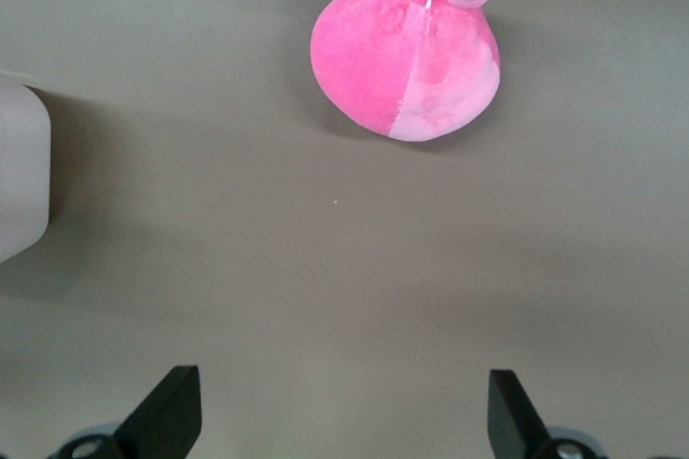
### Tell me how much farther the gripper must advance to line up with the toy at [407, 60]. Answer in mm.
273 mm.

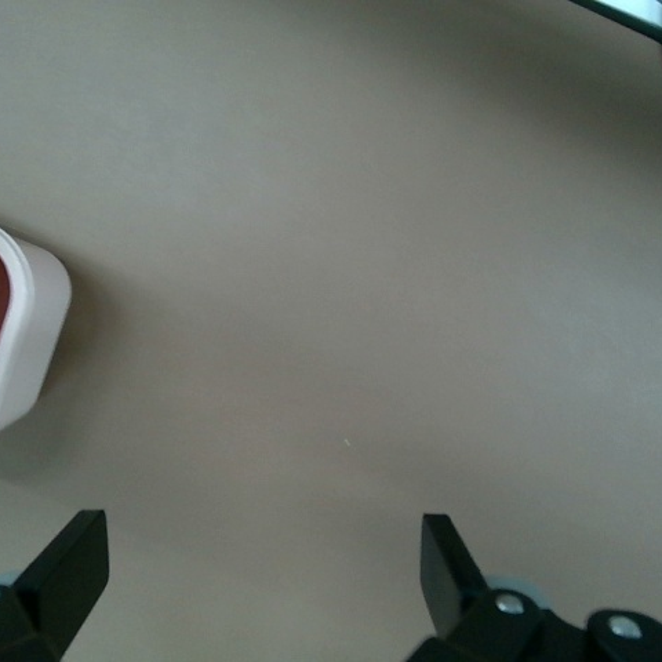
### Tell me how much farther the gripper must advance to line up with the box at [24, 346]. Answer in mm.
305 mm.

